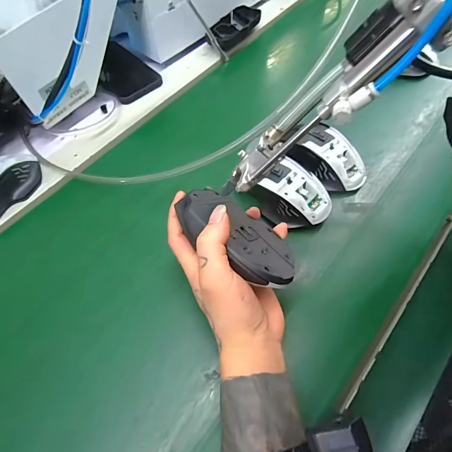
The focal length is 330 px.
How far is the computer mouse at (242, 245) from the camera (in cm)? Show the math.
Edges: (177, 202), (294, 275)
Actual size ≈ 12.1 cm
Size in pixels = √((294 - 177)² + (275 - 202)²) = 138 px
Distance from the camera = focal length · actual size / size in pixels = 330 · 12.1 / 138 = 28.9 cm
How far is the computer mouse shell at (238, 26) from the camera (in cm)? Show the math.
Edges: (216, 41), (259, 9)
Actual size ≈ 9.3 cm
Size in pixels = √((259 - 216)² + (41 - 9)²) = 54 px
Distance from the camera = focal length · actual size / size in pixels = 330 · 9.3 / 54 = 56.8 cm
